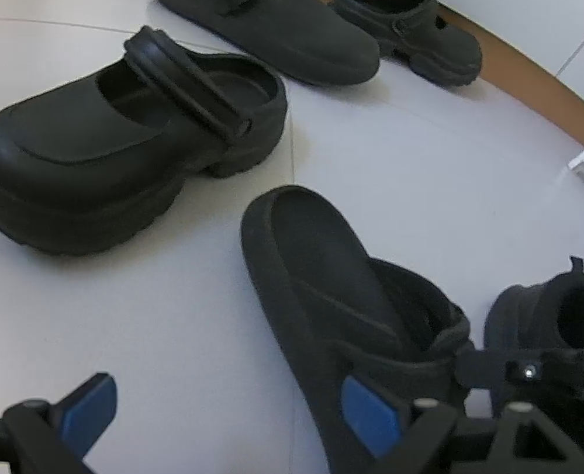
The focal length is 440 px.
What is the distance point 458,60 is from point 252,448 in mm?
584

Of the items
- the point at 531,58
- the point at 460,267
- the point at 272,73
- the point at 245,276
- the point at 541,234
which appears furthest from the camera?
the point at 531,58

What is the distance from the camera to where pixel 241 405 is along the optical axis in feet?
0.845

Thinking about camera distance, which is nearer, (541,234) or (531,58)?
(541,234)

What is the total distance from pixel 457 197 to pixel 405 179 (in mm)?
75

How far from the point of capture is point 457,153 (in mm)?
519

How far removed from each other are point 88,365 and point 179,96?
0.174 meters

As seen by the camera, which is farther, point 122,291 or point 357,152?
point 357,152

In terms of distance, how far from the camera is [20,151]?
0.202 m

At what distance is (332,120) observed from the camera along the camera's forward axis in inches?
17.62

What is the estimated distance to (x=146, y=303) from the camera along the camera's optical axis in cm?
26.9

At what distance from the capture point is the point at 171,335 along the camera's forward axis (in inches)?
10.39

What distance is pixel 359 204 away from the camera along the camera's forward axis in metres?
0.394

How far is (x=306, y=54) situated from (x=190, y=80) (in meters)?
0.224

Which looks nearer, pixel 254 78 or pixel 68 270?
pixel 68 270

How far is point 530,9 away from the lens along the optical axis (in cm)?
56.6

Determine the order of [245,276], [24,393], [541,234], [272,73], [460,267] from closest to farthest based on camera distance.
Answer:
[24,393] → [245,276] → [272,73] → [460,267] → [541,234]

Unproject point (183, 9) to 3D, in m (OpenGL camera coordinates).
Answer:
(-0.118, 0.271, -0.446)

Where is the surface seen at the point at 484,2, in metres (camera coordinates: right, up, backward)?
(0.320, 0.377, -0.571)

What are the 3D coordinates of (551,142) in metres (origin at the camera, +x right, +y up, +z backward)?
(0.506, 0.188, -0.713)

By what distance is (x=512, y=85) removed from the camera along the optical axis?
71.2 cm

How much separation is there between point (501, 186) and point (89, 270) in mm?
500

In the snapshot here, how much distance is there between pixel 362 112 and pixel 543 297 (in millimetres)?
281
